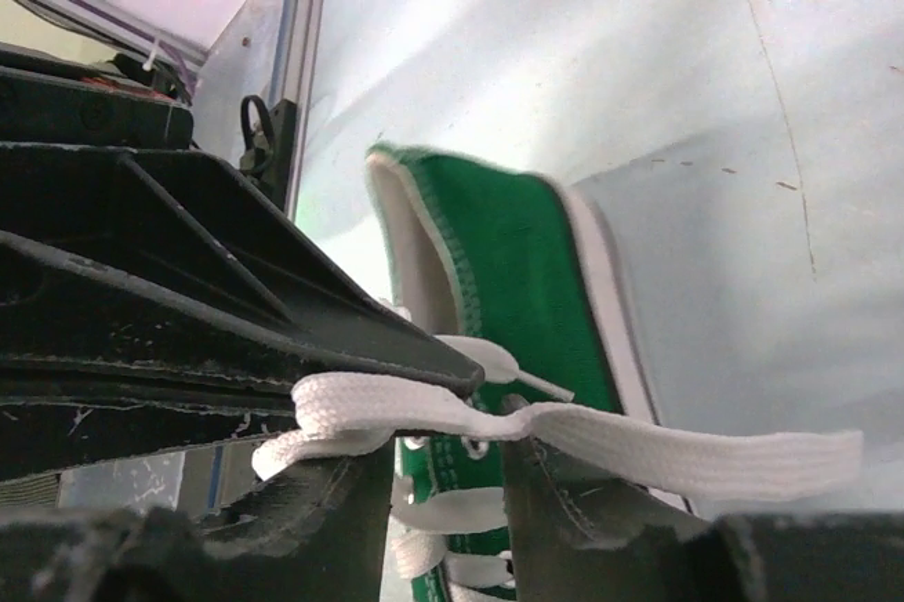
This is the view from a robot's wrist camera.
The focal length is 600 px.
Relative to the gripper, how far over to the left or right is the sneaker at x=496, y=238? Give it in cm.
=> 1.6 cm to the right.
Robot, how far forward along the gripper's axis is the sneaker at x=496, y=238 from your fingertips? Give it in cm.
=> About 5.6 cm.
